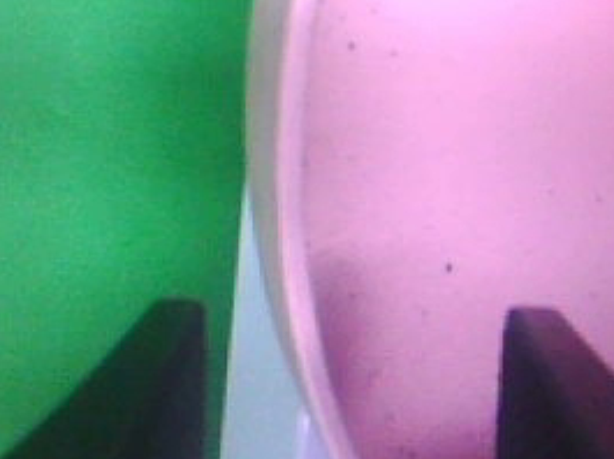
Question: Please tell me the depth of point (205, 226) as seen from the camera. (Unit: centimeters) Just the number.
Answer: 23.2

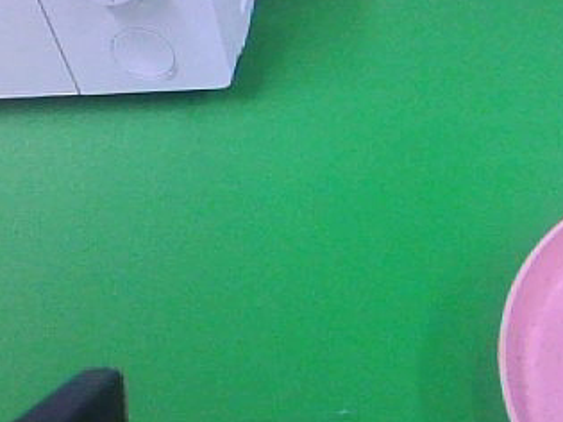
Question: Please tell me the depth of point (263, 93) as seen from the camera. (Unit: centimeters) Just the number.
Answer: 54.4

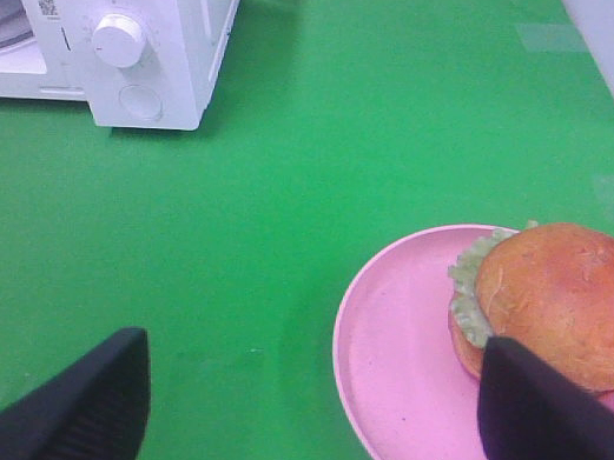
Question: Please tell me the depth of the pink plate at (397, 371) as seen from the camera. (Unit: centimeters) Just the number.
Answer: 38.1

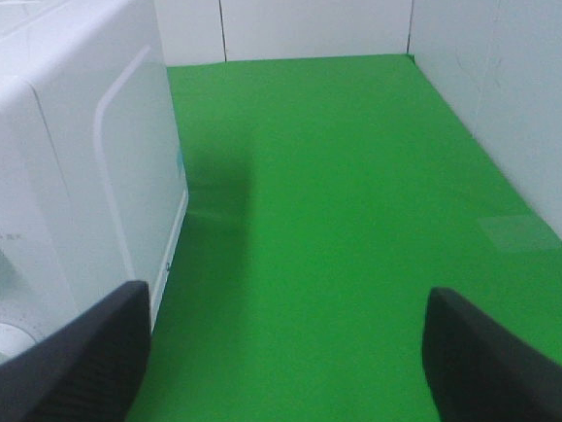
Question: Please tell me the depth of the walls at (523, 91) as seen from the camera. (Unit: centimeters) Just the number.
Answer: 52.6

